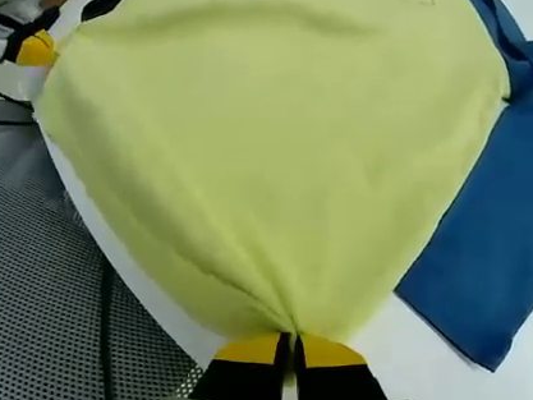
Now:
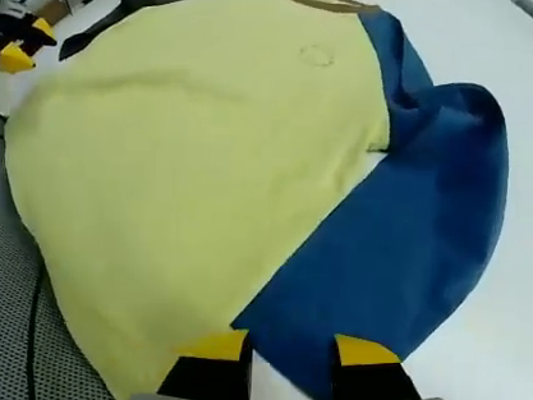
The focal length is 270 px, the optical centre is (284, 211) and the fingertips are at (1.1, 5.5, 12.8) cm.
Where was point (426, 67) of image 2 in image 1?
[514, 18]
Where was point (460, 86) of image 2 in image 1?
out of view
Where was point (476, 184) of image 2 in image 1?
out of view
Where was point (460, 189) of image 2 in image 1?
out of view
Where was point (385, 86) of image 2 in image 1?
[490, 33]
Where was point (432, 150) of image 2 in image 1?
out of view
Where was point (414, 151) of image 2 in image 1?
[531, 104]
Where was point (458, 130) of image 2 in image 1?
out of view
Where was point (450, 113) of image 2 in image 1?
out of view
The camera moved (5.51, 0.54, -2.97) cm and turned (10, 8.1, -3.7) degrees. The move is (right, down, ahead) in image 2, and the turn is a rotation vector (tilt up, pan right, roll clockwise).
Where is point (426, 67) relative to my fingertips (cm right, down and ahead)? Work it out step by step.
Match in image 1: (514, 18)
Lens distortion: too large to triangulate
Estimated depth ≈ 21.0 cm
Right of the camera ≈ 13.9 cm
Down from the camera ≈ -14.2 cm
Offset = (right, down, depth) − fingertips = (13.9, -14.2, 21.0) − (1.1, 5.5, 12.8) = (12.8, -19.7, 8.2) cm
Is that point where the fingertips would close? no
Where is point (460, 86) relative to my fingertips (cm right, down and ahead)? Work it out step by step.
Match in image 1: out of view, so can't triangulate
Estimated depth ≈ 15.7 cm
Right of the camera ≈ 13.4 cm
Down from the camera ≈ -9.6 cm
Offset = (right, down, depth) − fingertips = (13.4, -9.6, 15.7) − (1.1, 5.5, 12.8) = (12.3, -15.1, 2.9) cm
Is that point where the fingertips would close? no
